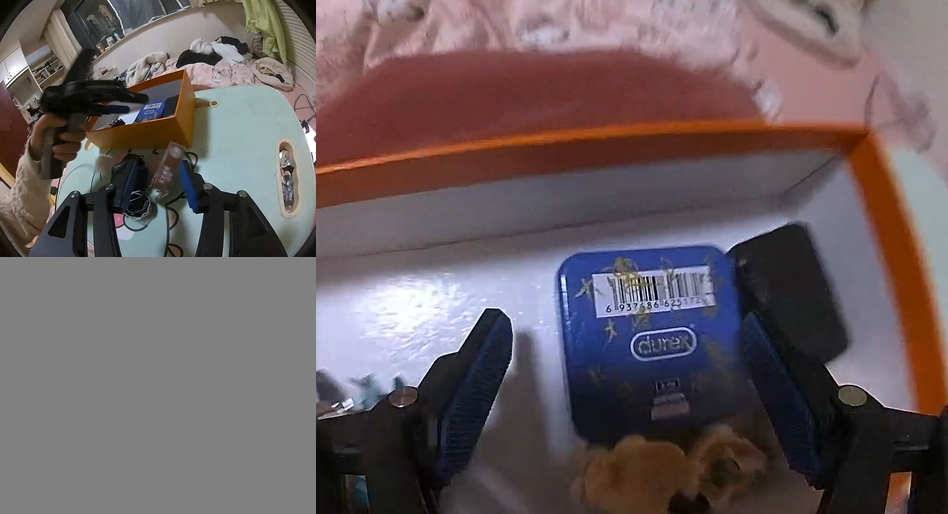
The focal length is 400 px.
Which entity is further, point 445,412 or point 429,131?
point 429,131

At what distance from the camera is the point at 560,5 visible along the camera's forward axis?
32.8 cm

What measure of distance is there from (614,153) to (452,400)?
0.245ft

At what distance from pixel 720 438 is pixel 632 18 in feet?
1.158

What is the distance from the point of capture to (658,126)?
103 mm

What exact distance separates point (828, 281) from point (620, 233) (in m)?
0.085

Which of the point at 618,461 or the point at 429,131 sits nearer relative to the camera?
the point at 618,461

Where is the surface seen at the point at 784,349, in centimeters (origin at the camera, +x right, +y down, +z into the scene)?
(3.7, 2.3, 9.2)

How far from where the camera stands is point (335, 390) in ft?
0.373

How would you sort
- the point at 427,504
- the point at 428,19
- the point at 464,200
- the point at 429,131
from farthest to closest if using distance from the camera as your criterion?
the point at 428,19 > the point at 429,131 > the point at 464,200 > the point at 427,504

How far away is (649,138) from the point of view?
0.105 m

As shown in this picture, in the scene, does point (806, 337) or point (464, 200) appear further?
point (806, 337)

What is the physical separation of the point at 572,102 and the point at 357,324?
0.484ft

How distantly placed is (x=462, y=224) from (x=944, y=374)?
0.180 meters

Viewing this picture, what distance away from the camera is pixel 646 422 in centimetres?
12.0

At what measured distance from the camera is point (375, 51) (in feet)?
0.914

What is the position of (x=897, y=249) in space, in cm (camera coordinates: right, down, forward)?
(10.0, 0.0, 12.8)

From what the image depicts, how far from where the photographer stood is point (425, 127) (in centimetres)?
16.8

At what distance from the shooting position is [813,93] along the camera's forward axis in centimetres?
54.8

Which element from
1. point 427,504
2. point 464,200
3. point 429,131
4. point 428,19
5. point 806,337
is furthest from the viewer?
point 428,19

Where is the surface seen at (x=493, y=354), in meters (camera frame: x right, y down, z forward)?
(-0.035, 0.025, 0.095)

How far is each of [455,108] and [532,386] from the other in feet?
0.447

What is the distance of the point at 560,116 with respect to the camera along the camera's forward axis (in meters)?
0.190
